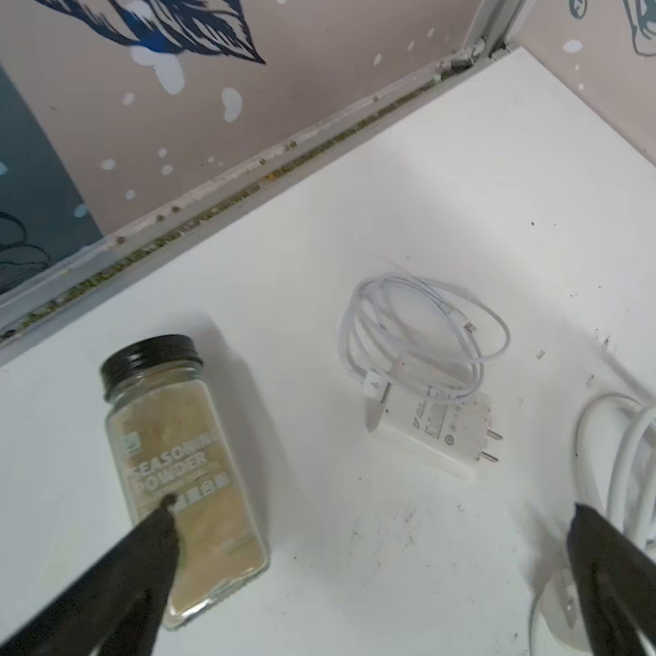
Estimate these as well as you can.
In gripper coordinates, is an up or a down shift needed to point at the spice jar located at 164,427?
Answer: down
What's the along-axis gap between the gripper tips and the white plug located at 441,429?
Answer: 102 mm
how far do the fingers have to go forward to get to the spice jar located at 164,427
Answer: 65 mm
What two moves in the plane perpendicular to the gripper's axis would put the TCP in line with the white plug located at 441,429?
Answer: 39 mm right, then 71 mm down
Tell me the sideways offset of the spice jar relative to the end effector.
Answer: 86 mm left
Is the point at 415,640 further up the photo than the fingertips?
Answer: no
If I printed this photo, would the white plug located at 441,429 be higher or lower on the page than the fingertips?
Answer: higher
